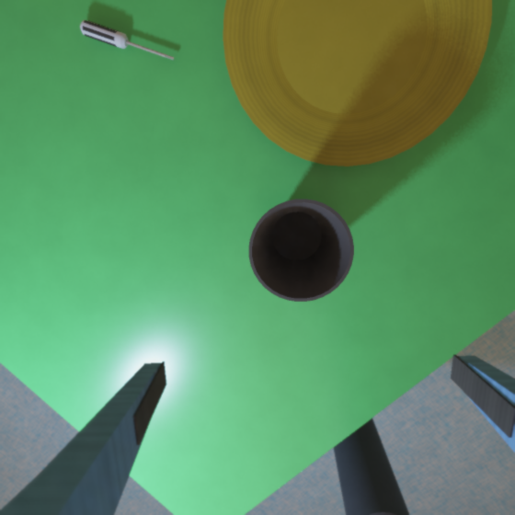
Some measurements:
The plate @ (352, 71) sits on which side of the fingers, left or right?
For the plate @ (352, 71), it's right.
What's the along-axis gap between the gripper tips and the cup @ (301, 250)? Round it.
It's 27 centimeters.
In the tool frame, what is the left/right and up/down move toward the screwdriver @ (112, 37)? Round it.
Adjust 17 centimeters to the left and 22 centimeters up.
What distance is the plate @ (352, 71) from the camera at? Round it.
Approximately 34 centimeters.
Should the TCP slide left or right to align with the point at (358, 19)?
My answer: right.
Right or left: which way to slide the gripper toward the point at (364, 324)?
The point at (364, 324)? right.
how far do I still have to push forward to be even with the point at (338, 130)
Round it.
Roughly 27 centimeters ahead of the tips.
